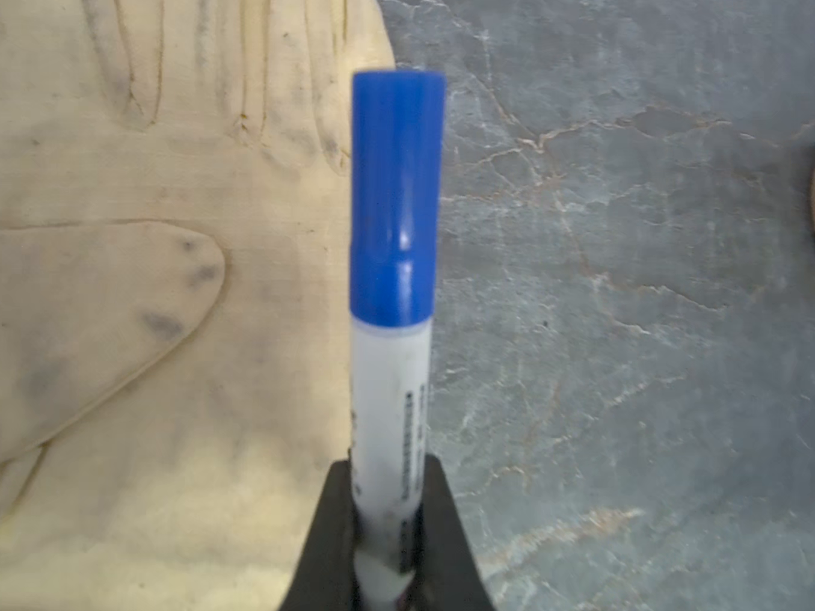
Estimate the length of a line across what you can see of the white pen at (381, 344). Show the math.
True size ≈ 1.1 cm
Opposite edges: (351, 344), (429, 346)
Apparent size = sqrt((429 - 351)^2 + (346 - 344)^2) = 78 px
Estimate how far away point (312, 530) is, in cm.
6.4
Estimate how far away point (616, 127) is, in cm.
21.1
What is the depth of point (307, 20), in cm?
14.2
